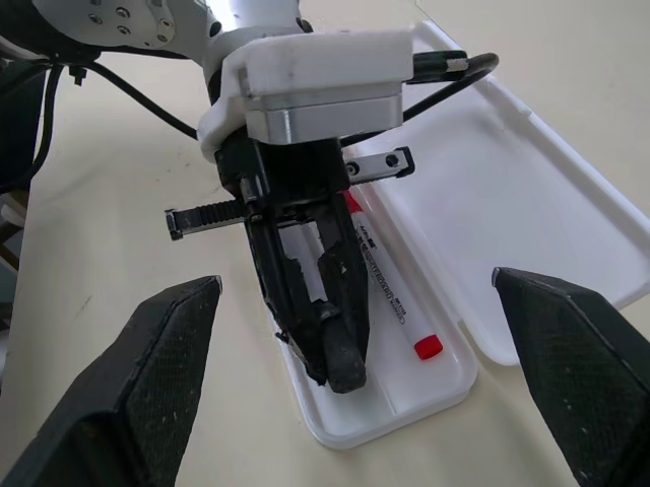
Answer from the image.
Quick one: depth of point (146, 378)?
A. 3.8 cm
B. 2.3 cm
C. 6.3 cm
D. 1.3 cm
C
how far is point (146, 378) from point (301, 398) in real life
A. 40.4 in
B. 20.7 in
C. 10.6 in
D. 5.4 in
D
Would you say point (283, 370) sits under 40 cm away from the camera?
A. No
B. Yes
B
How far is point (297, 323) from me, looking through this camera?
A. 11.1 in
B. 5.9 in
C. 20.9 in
B
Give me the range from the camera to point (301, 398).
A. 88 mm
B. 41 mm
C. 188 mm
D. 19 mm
C
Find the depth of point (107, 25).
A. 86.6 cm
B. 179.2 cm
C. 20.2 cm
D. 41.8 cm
C
